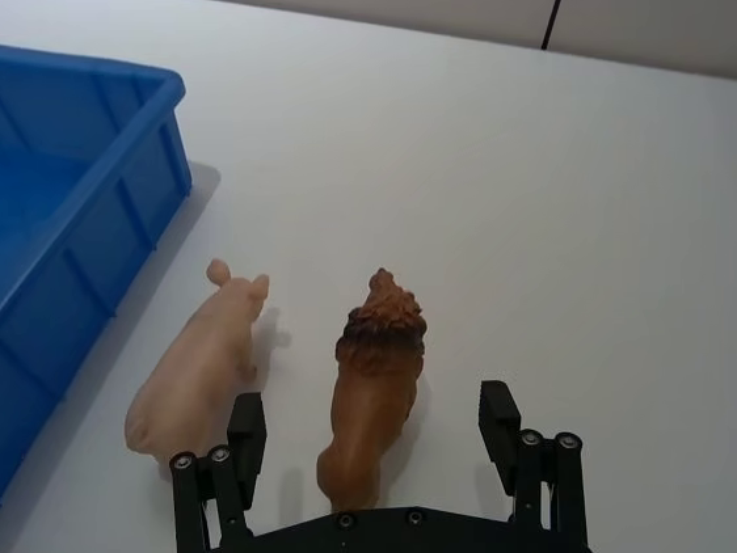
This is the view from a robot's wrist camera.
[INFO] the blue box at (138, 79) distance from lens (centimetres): 27
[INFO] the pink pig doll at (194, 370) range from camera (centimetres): 19
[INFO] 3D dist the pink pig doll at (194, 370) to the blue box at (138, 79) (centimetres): 18
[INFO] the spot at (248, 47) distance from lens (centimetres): 44
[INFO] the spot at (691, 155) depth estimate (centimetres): 36
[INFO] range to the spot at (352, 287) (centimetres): 28
